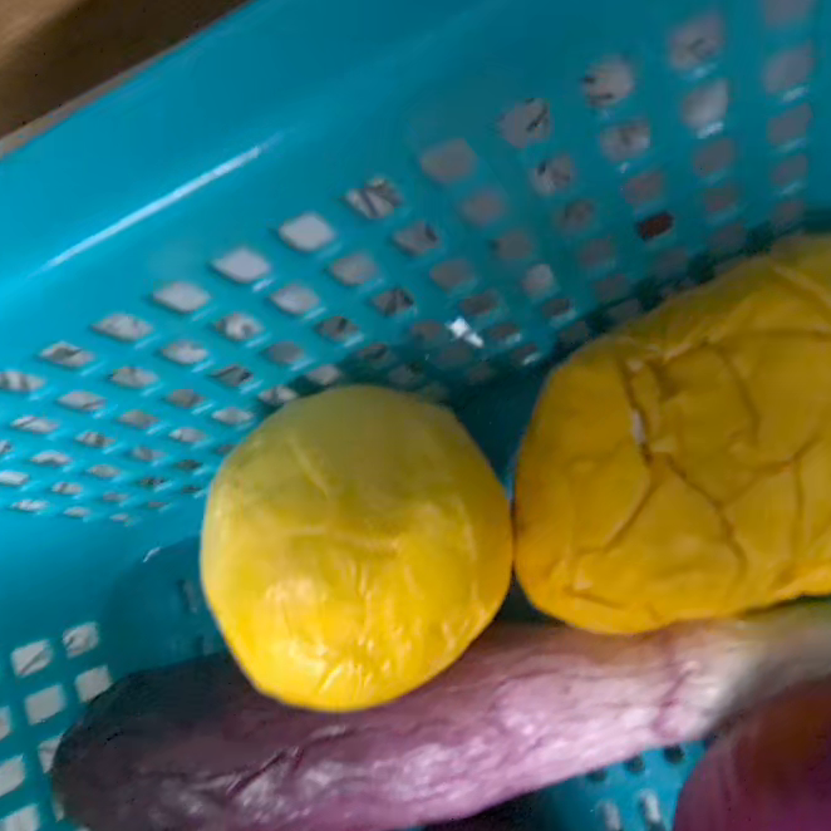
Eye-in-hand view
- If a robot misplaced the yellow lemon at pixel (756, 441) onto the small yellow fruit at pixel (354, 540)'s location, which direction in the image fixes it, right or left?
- right
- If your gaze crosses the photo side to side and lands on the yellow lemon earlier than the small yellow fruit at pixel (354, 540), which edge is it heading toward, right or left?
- left
